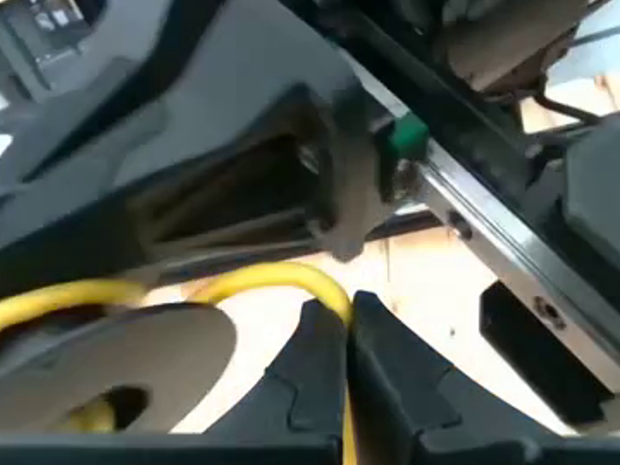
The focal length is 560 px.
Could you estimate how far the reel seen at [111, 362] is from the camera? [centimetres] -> 10.2
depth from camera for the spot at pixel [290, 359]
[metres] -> 0.075
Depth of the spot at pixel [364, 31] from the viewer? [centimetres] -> 10.0
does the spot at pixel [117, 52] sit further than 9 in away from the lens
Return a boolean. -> False
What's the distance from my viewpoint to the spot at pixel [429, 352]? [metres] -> 0.078
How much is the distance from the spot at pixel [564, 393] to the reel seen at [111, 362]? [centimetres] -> 8.3
